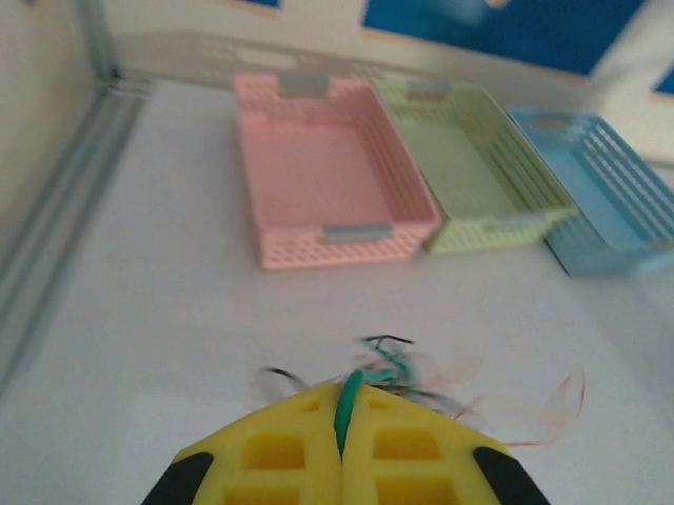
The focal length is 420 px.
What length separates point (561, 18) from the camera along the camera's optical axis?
0.636 meters

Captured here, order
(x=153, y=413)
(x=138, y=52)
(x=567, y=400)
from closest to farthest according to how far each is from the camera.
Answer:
(x=153, y=413) < (x=567, y=400) < (x=138, y=52)

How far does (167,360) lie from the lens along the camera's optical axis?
39.6cm

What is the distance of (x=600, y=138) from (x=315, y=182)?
1.737 ft

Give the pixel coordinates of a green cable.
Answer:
(352, 385)

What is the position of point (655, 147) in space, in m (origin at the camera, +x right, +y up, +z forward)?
(0.653, 0.214, 0.841)

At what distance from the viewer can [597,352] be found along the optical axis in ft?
1.682

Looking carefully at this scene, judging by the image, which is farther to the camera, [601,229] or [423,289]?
[601,229]

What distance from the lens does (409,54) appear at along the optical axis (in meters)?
0.676

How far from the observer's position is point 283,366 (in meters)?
0.416

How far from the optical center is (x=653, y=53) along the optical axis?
683 millimetres

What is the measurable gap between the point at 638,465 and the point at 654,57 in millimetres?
647

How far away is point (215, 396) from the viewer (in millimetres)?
385

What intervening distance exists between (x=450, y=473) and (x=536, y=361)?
48.9 cm

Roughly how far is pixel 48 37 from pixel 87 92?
110mm

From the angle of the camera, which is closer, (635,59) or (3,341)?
(3,341)

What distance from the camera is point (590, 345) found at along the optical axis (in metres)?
0.517

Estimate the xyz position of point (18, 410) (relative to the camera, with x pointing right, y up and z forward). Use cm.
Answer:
(-26.7, -13.3, 34.3)
